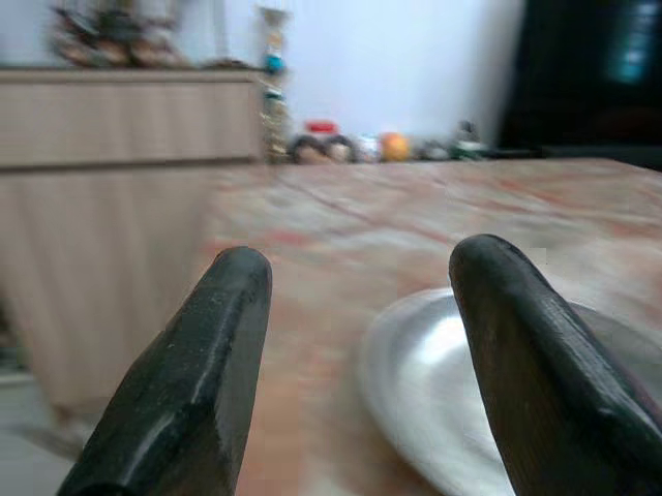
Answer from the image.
Operator: From this vantage point, how far off is the point at [228, 70]?
a. 131.2 cm b. 81.8 cm
Robot: b. 81.8 cm
Operator: I want to know how far the point at [38, 198] is from the point at [398, 383].
a. 89.3 cm b. 41.0 cm
Robot: a. 89.3 cm
Operator: What distance is the point at [398, 383] from the camera at?
a. 45.4 cm b. 24.3 cm
Robot: b. 24.3 cm
Operator: Compute the depth of the point at [38, 198] in camera coordinates.
a. 150.8 cm b. 84.6 cm
Robot: b. 84.6 cm
Operator: distance from camera to the point at [114, 215]?
a. 171.6 cm b. 88.7 cm c. 45.8 cm
Robot: b. 88.7 cm
Operator: What's the depth of the point at [89, 99] in this frame?
a. 145.4 cm b. 79.9 cm
Robot: b. 79.9 cm
